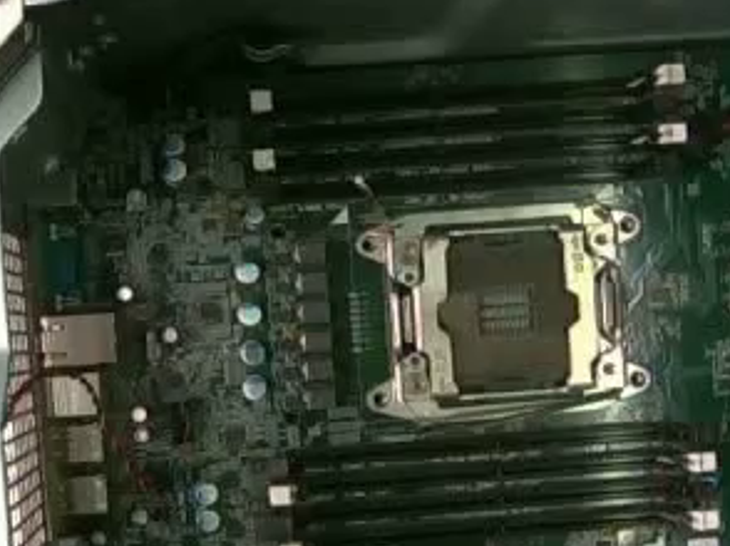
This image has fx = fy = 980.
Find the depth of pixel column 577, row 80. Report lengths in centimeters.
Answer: Depth: 37.0 centimeters.
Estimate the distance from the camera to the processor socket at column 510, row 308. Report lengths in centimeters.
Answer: Roughly 36.2 centimeters from the viewpoint.
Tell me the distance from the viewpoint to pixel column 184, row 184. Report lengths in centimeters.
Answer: It's 35.2 centimeters away.
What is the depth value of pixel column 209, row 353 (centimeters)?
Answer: Maybe 34.9 centimeters.
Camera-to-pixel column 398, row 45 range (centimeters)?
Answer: 35.9 centimeters.
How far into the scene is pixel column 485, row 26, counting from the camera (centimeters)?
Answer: Around 34.4 centimeters.
